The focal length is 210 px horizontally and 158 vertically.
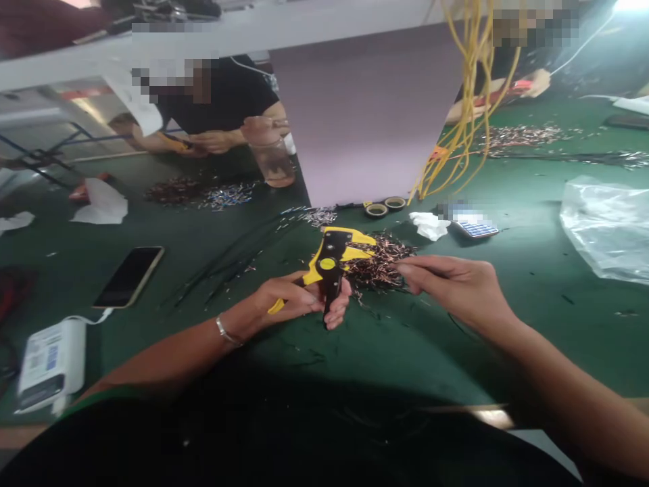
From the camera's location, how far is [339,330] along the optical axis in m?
0.328

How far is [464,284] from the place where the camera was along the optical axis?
0.204 metres

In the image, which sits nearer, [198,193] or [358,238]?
[358,238]

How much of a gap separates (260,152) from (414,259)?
453 mm

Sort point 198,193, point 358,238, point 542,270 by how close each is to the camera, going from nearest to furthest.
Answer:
point 358,238 → point 542,270 → point 198,193

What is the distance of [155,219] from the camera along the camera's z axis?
1.780 feet

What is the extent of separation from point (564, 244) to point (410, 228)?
10.37 inches

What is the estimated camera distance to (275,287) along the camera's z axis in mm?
254

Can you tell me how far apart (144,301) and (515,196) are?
0.808 metres

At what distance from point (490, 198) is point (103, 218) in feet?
3.138

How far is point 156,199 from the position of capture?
1.938ft

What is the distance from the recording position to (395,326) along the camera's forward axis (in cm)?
32.6

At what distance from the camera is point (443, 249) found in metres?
0.401

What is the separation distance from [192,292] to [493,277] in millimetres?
457

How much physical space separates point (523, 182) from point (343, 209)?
16.55 inches

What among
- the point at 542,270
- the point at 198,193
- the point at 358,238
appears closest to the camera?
the point at 358,238

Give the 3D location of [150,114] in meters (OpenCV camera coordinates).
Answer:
(-0.158, -0.154, 0.194)

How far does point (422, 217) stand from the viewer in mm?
431

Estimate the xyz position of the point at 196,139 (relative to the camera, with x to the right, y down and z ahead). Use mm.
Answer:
(-350, -378, 588)

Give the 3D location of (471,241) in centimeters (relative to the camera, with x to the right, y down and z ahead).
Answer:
(27.7, -0.4, 40.9)

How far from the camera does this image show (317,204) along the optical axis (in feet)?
1.634
